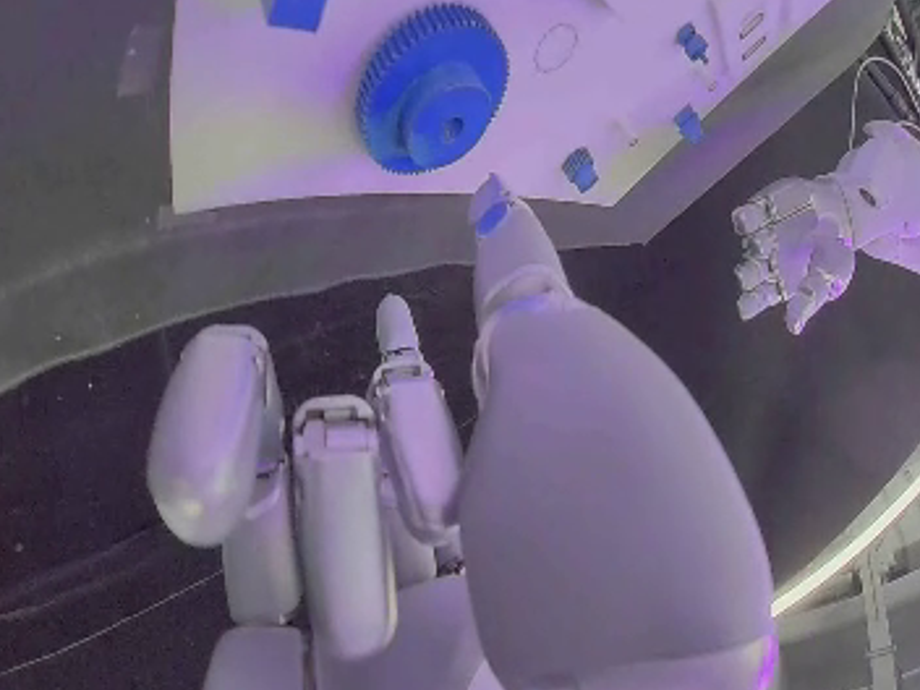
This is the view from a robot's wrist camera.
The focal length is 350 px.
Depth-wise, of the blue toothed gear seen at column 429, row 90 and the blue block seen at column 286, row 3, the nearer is the blue block.
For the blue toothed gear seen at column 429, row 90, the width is 54 millimeters.
